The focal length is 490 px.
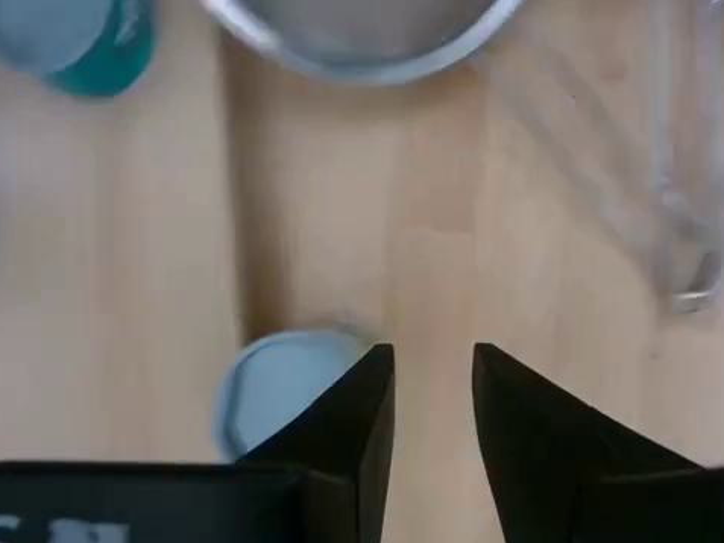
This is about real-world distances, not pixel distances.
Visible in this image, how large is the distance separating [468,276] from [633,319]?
0.09 meters

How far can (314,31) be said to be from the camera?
0.773 feet

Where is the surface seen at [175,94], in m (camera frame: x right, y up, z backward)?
(-0.085, 0.081, -0.229)

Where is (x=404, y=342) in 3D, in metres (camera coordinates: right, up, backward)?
(0.023, -0.037, -0.260)

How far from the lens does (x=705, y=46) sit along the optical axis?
0.25 meters

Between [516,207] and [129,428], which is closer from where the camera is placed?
[129,428]

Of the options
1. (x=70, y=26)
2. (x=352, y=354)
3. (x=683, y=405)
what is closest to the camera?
(x=352, y=354)

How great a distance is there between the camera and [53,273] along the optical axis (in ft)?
0.76

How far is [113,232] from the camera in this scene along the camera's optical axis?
0.754ft

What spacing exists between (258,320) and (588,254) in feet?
0.57

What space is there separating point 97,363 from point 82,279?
39mm

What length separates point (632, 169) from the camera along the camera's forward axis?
249 mm

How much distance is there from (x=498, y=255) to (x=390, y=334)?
71 millimetres

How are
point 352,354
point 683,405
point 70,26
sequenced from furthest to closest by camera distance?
point 683,405 → point 70,26 → point 352,354

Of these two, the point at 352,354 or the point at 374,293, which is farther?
the point at 374,293

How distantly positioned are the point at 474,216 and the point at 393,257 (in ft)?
0.16

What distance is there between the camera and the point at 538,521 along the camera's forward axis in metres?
0.07

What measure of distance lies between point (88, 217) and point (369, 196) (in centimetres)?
13.4

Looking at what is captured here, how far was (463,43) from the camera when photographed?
0.23 metres

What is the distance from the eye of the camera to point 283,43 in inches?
8.78

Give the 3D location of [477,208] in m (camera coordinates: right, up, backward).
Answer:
(0.061, 0.033, -0.257)

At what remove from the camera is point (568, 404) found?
0.07 m

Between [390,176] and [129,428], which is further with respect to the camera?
[390,176]
